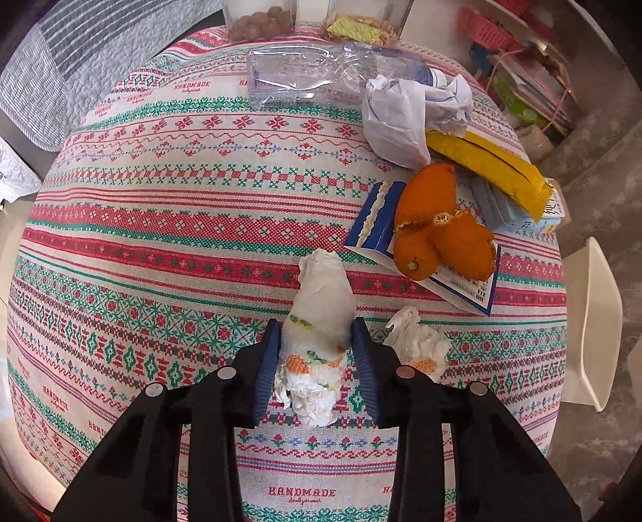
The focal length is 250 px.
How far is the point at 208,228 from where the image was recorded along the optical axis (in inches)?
5.72

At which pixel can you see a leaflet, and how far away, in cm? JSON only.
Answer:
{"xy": [372, 217], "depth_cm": 14.7}

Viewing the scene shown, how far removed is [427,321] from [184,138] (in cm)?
22.6

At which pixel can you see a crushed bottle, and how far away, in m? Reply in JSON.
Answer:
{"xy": [313, 76], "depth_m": 0.150}

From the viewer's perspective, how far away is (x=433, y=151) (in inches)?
6.65

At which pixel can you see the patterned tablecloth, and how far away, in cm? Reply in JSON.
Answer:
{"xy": [168, 224], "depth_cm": 14.3}

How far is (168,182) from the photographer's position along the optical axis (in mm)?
151

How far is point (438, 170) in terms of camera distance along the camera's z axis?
134 millimetres

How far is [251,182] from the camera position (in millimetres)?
157

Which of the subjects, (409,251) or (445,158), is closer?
(409,251)

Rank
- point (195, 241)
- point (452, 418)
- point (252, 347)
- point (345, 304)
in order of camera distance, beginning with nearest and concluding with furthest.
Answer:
point (452, 418)
point (252, 347)
point (345, 304)
point (195, 241)

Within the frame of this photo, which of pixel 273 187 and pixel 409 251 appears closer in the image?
pixel 409 251

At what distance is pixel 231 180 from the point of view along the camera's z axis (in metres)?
0.156

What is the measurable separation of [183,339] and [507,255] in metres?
0.242

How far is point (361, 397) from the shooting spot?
123 millimetres

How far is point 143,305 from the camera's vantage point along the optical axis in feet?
0.414

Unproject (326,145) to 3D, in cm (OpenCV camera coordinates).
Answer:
(0.8, -9.0, 17.0)

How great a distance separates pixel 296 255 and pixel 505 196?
0.155 meters

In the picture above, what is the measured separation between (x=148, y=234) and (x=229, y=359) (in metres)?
0.099

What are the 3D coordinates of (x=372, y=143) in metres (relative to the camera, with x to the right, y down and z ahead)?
(0.039, -0.084, 0.153)
